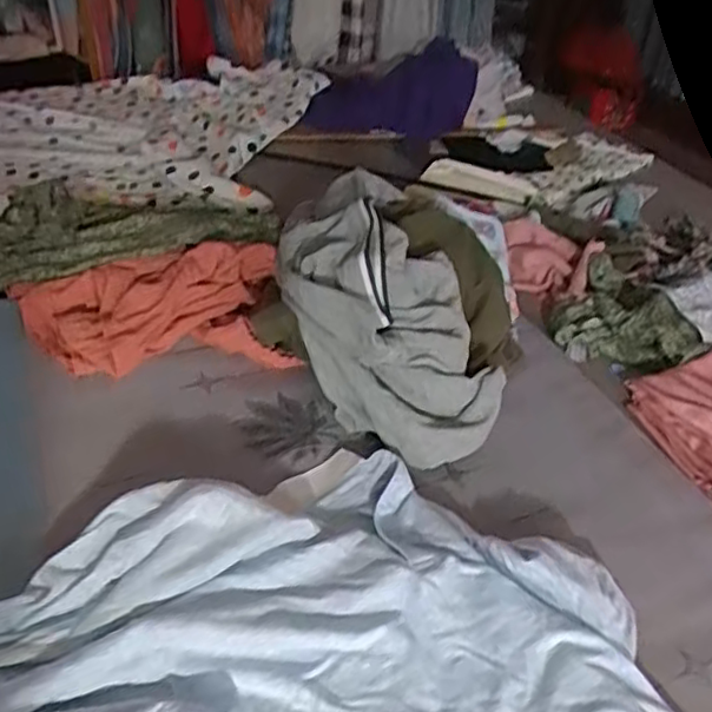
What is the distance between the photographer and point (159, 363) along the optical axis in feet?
2.569

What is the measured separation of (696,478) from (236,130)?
0.871 meters

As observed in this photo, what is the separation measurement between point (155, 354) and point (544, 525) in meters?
0.443

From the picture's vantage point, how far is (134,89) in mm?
1366

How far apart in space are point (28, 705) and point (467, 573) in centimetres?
31.5

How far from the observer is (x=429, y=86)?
1.292 meters

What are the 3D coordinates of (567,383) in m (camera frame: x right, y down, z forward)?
(0.224, 0.029, 0.778)

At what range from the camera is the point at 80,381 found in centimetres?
76.5

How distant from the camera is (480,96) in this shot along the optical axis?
1.330 meters

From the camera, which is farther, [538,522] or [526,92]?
[526,92]

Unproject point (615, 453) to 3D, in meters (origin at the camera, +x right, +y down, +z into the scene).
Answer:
(0.247, 0.093, 0.700)

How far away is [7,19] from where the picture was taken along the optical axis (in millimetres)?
2043

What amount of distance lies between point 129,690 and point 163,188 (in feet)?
2.491

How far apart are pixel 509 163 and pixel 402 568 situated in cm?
86.8

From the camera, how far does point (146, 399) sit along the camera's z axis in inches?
29.77

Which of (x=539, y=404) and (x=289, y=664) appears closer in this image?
(x=289, y=664)

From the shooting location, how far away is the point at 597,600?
1.788 feet

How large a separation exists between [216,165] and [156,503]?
67.6cm

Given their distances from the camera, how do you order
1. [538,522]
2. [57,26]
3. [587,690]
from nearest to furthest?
[587,690], [538,522], [57,26]

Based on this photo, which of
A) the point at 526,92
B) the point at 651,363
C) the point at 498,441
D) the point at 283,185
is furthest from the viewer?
the point at 526,92

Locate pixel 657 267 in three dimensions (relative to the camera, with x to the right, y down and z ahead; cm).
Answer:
(40.9, -12.1, 99.8)

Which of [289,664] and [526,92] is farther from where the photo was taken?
[526,92]

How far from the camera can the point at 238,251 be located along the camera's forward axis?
84.7 centimetres
